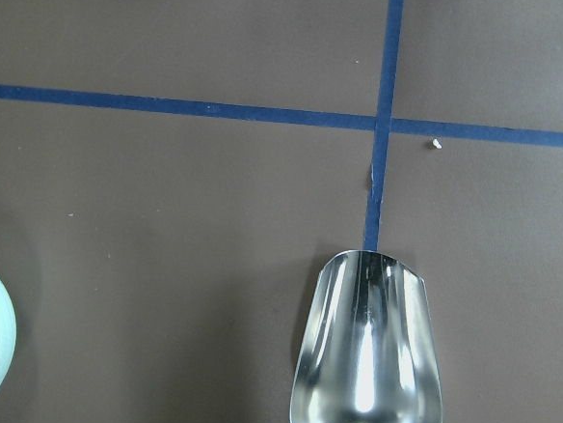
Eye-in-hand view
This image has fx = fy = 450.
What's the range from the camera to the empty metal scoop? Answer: Roughly 30.2 centimeters from the viewpoint.
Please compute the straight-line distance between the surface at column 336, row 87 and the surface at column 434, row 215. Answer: It's about 11.4 centimeters.
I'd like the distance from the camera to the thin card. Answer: I can't find the thin card in this picture.
